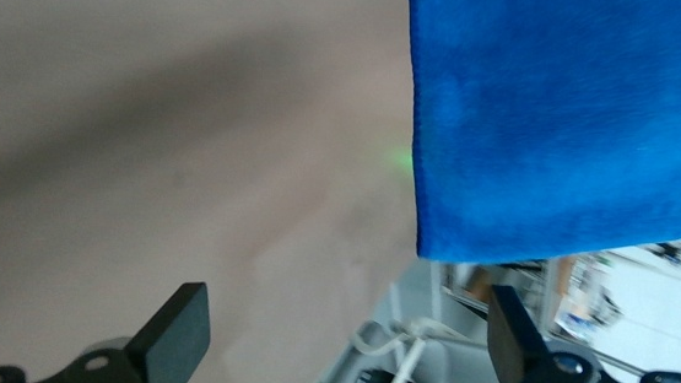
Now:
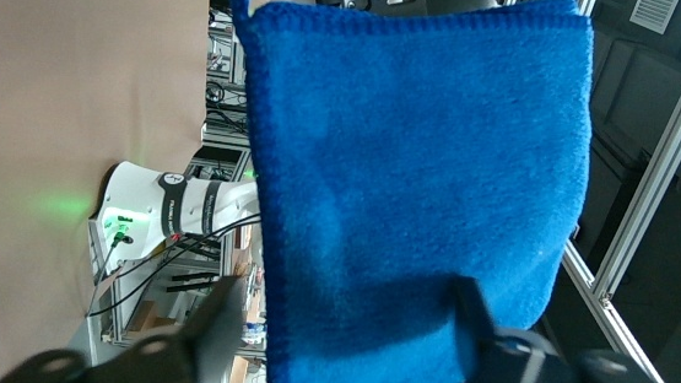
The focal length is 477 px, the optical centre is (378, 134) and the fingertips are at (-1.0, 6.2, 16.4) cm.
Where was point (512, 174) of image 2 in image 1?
[605, 78]
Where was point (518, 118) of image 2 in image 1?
[613, 33]
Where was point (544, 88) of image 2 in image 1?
[639, 8]
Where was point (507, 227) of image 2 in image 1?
[597, 119]
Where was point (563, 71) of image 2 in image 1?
out of view
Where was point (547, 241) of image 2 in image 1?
[655, 141]
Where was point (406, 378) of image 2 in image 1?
[518, 223]
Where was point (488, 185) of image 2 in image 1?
[580, 84]
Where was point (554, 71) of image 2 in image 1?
out of view
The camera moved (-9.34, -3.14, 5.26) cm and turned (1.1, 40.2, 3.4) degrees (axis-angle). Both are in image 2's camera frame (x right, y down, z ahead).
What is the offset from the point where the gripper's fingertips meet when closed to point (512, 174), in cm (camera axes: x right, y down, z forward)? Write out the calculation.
Same point in image 1: (605, 78)
Lens distortion: small
Corrected for the turn = (605, 78) rotated by (-1.1, -40.2, -3.4) degrees = (249, 88)
Parallax in x = 249 - 512 = -263 px
Pixels from centre = 249 - 378 = -129 px
Depth = (focal length · move right - pixels from centre · move ahead) / parallax = (477 · (-9.34) - (-129) · 5.26) / (-263) = (-4455.18 - (-678.54)) / (-263) = -3776.64 / (-263) = 14.4 cm
Right of the camera = (x - centre x) · depth / focal length = (512 - 378) · 14.4 / 477 = 4.0 cm
Down from the camera = (y - centre y) · depth / focal length = (174 - 134) · 14.4 / 477 = 1.2 cm
From the fingertips = (right, down, depth) - fingertips = (4.0, 1.2, 14.4) - (-1.0, 6.2, 16.4) = (5.0, -5.0, -2.0) cm
If I closed now, would that point be between the fingertips? no
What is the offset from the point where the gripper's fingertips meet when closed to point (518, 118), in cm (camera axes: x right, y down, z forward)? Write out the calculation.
Same point in image 1: (613, 33)
Lens distortion: small
Corrected for the turn = (613, 33) rotated by (-1.1, -40.2, -3.4) degrees = (254, 47)
Parallax in x = 254 - 518 = -264 px
Pixels from centre = 254 - 378 = -124 px
Depth = (focal length · move right - pixels from centre · move ahead) / parallax = (477 · (-9.34) - (-124) · 5.26) / (-264) = (-4455.18 - (-652.24)) / (-264) = -3802.94 / (-264) = 14.4 cm
Right of the camera = (x - centre x) · depth / focal length = (518 - 378) · 14.4 / 477 = 4.2 cm
Down from the camera = (y - centre y) · depth / focal length = (118 - 134) · 14.4 / 477 = -0.5 cm
From the fingertips = (right, down, depth) - fingertips = (4.2, -0.5, 14.4) - (-1.0, 6.2, 16.4) = (5.2, -6.7, -2.0) cm
If I closed now, would that point be between the fingertips? no
